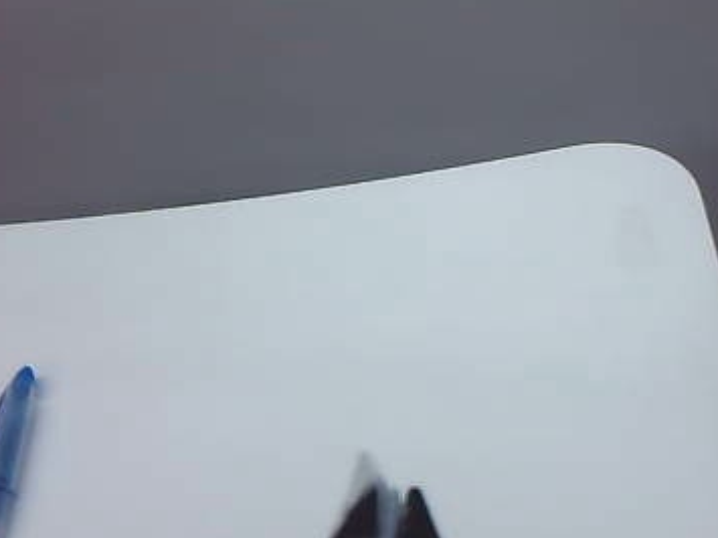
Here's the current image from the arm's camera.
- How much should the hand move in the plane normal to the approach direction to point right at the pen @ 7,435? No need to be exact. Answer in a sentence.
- It's 19 cm left and 22 cm down in the gripper's frame.
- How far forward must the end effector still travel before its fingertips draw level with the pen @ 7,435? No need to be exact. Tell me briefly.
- Around 20 cm forward.
